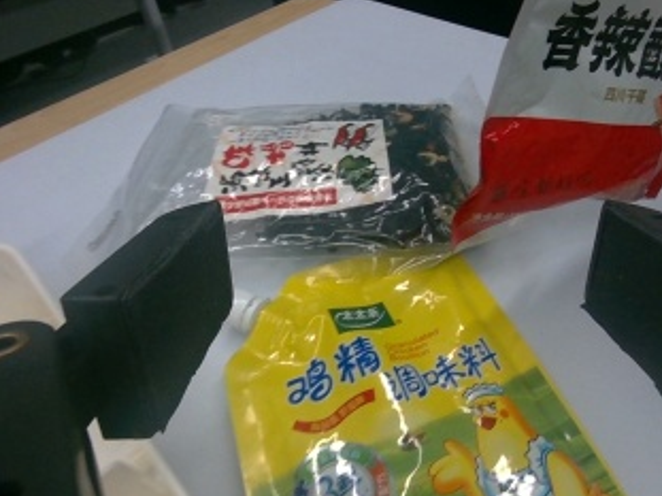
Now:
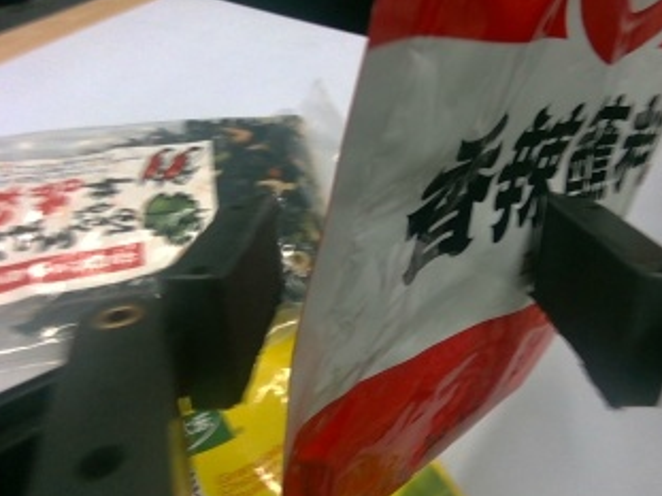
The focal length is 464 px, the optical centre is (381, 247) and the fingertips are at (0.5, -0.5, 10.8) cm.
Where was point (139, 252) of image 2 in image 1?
[334, 194]
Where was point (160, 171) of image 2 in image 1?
[346, 139]
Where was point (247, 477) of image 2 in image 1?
[405, 349]
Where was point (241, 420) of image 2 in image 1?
[399, 315]
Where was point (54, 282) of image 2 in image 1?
[279, 208]
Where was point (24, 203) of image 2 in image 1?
[257, 154]
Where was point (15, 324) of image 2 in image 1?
[257, 232]
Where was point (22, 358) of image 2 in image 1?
[262, 253]
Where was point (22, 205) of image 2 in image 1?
[255, 156]
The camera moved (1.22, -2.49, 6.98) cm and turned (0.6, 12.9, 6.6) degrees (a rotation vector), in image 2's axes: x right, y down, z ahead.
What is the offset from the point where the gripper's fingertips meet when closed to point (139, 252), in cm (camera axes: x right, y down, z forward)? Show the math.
Same point in image 1: (334, 194)
Lens distortion: small
Corrected for the turn = (334, 194) rotated by (-0.6, -12.9, -6.6) degrees = (218, 209)
Shift in x = 218 - 139 = 79 px
Pixels from centre = 218 - 381 = -163 px
Depth = (focal length * move right - pixels from centre * move ahead) / shift = (464 * 1.22 - (-163) * 6.98) / 79 = (566.08 - (-1137.74)) / 79 = 1703.82 / 79 = 21.6 cm
Right of the camera = (x - centre x) * depth / focal length = (139 - 381) * 21.6 / 464 = -11.3 cm
Down from the camera = (y - centre y) * depth / focal length = (252 - 247) * 21.6 / 464 = 0.2 cm
From the fingertips = (right, down, depth) - fingertips = (-11.3, 0.2, 21.6) - (0.5, -0.5, 10.8) = (-11.8, 0.7, 10.8) cm
Between the fingers? no
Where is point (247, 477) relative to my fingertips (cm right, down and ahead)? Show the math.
Same point in image 1: (405, 349)
Lens distortion: small
Corrected for the turn = (405, 349) rotated by (-0.6, -12.9, -6.6) degrees = (312, 358)
Shift in y = 358 - 477 = -119 px
Pixels from centre = 358 - 247 = 111 px
Depth = (focal length * move down - pixels from centre * move ahead) / shift = (464 * (-2.49) - 111 * 6.98) / (-119) = (-1155.36 - 774.78) / (-119) = -1930.14 / (-119) = 16.2 cm
Right of the camera = (x - centre x) * depth / focal length = (247 - 381) * 16.2 / 464 = -4.7 cm
Down from the camera = (y - centre y) * depth / focal length = (477 - 247) * 16.2 / 464 = 8.0 cm
From the fingertips = (right, down, depth) - fingertips = (-4.7, 8.0, 16.2) - (0.5, -0.5, 10.8) = (-5.2, 8.5, 5.4) cm
Between the fingers? no
